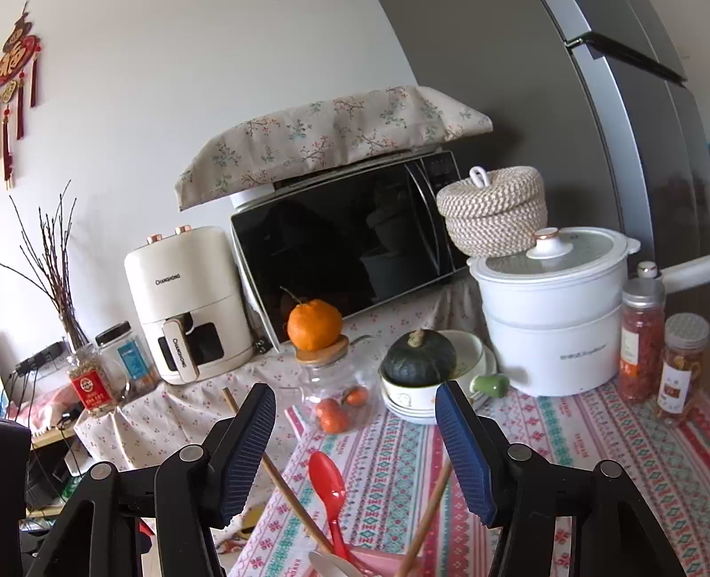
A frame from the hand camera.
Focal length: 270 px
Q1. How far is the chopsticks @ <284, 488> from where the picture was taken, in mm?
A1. Around 178 mm

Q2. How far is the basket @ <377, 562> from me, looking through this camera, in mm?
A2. Around 168 mm

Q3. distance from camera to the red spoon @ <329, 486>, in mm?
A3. Around 192 mm

